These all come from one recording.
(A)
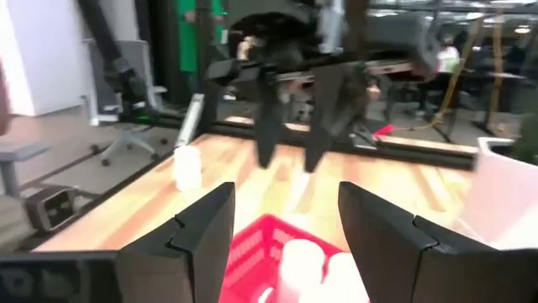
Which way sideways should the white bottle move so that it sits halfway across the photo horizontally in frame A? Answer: Right
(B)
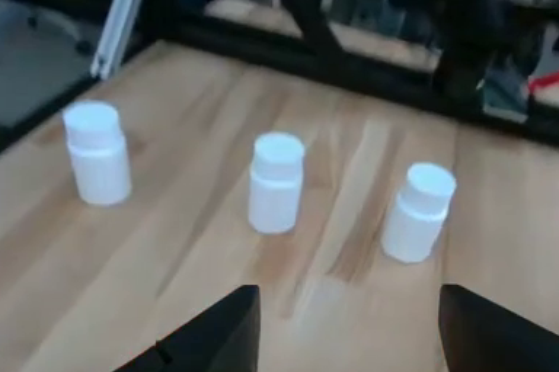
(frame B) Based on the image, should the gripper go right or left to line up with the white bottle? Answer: Right
